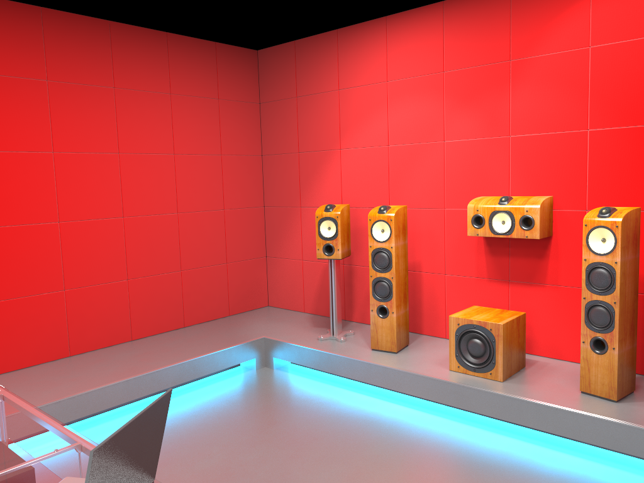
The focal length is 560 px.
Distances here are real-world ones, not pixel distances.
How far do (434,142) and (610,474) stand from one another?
8.01ft

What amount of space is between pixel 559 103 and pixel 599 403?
1839 mm

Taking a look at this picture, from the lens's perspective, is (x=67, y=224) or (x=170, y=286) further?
(x=170, y=286)

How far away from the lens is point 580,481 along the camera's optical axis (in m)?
2.71

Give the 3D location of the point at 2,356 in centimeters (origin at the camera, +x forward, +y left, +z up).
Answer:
(379, 217, -78)

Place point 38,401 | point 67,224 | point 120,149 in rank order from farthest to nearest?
point 120,149, point 67,224, point 38,401

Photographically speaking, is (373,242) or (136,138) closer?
(373,242)

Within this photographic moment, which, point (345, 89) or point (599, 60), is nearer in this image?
point (599, 60)

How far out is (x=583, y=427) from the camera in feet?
9.48

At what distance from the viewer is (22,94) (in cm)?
380

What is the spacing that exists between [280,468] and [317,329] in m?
1.82

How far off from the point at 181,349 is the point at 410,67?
277 cm

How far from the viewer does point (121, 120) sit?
4.35 metres

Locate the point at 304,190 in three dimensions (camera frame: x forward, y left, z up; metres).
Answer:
(5.12, 0.16, 0.47)

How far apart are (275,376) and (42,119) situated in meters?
2.51

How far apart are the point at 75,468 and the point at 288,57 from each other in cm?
421

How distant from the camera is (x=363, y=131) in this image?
461cm

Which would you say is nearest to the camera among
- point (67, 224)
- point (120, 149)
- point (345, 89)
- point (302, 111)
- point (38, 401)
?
point (38, 401)

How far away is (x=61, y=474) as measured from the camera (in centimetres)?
157

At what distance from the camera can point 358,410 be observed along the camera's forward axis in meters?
3.61

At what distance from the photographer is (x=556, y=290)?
3.69 meters

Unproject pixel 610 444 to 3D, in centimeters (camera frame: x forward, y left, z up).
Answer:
(281, -145, -102)

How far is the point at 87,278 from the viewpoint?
4209 millimetres
